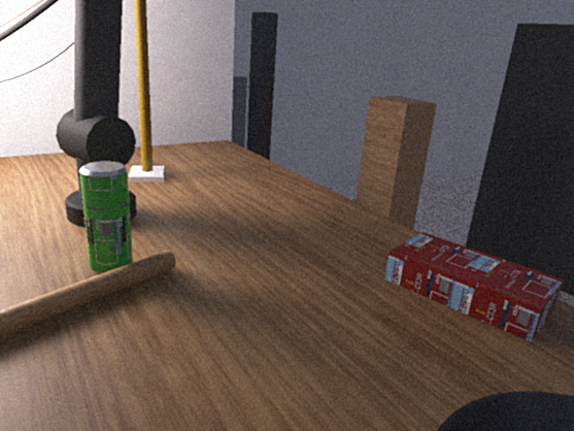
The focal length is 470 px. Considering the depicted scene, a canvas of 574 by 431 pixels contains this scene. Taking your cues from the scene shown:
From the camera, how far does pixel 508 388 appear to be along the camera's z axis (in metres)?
0.44

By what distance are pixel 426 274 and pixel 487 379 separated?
0.15m

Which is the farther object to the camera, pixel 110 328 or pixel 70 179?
pixel 70 179

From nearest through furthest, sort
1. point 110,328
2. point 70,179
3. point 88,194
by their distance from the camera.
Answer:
point 110,328, point 88,194, point 70,179

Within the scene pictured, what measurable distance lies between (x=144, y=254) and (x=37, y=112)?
602 mm

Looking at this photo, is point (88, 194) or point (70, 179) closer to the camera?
point (88, 194)

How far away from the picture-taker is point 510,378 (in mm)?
452

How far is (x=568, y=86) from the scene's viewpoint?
223.9cm

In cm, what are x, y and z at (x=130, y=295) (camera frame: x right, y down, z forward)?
(-18.3, 9.3, 53.8)

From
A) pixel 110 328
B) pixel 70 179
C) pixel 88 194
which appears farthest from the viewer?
pixel 70 179

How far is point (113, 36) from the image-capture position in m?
0.65

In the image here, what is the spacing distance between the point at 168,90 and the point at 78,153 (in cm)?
55.3

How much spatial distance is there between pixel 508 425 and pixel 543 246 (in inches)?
93.86

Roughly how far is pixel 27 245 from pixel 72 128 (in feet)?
0.58

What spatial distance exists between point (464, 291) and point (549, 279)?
0.10 metres

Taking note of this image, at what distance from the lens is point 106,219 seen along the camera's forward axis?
1.788 feet

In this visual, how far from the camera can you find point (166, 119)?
47.08 inches

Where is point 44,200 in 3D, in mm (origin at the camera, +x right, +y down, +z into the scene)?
(-418, -26, 794)

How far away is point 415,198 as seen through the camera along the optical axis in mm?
1661

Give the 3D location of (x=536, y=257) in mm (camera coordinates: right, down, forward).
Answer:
(1307, 219, 2488)

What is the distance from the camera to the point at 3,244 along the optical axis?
0.63 meters

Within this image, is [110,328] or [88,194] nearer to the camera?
[110,328]

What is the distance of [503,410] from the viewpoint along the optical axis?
1.189 ft
